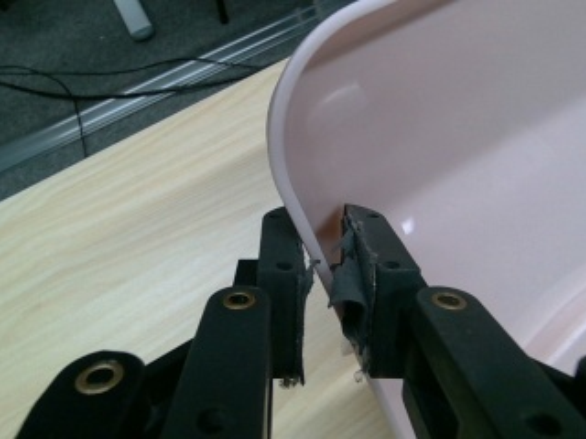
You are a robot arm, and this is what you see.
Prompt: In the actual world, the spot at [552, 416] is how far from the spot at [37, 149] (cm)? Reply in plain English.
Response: I get 129.6 cm.

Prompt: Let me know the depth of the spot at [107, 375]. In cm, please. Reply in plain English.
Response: Depth: 6.0 cm.

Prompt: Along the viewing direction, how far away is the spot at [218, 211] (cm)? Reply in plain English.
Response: I'd estimate 31.2 cm.

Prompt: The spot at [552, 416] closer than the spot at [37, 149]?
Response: yes

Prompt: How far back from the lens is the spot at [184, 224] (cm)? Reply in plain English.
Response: Estimated at 31.0 cm.

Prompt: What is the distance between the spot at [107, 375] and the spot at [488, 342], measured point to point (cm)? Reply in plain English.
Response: 5.9 cm

